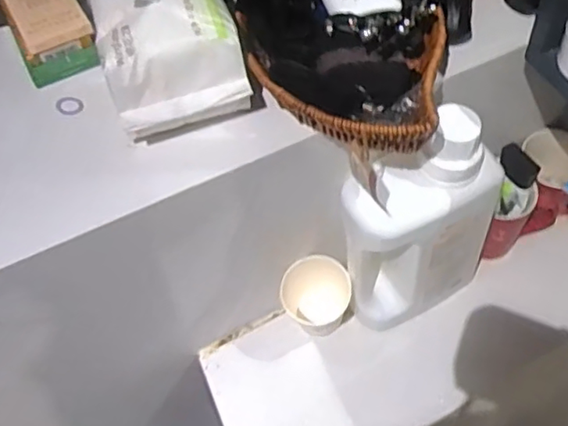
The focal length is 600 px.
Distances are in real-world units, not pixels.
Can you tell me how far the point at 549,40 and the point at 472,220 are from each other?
0.628 ft

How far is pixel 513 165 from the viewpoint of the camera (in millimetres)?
661

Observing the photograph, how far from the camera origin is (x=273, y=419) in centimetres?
71.4

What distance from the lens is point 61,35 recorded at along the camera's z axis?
55.6 centimetres

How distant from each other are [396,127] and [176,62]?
6.84 inches

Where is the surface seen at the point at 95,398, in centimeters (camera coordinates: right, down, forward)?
(-22.6, 22.1, 82.5)

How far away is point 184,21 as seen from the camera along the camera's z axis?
462 mm

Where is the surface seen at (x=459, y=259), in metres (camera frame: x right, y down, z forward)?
(0.194, 0.049, 0.651)

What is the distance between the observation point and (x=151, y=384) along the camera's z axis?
2.606 ft

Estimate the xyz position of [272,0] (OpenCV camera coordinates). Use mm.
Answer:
(-9, -173, 470)

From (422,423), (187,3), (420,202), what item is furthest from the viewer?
(422,423)

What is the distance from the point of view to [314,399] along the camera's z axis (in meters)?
0.716

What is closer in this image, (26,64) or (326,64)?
(326,64)

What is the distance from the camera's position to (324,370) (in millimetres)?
726

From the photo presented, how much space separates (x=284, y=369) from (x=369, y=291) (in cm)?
13.0

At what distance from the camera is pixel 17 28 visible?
0.556 metres

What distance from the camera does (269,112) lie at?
1.721 ft

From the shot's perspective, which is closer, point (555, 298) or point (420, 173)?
point (420, 173)

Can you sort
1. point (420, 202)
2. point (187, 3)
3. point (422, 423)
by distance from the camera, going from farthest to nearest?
1. point (422, 423)
2. point (420, 202)
3. point (187, 3)

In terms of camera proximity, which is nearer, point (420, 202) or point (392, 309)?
point (420, 202)

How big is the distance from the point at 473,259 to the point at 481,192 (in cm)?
15.0

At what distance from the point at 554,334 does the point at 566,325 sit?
0.077ft

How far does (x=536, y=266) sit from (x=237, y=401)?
39.6 centimetres
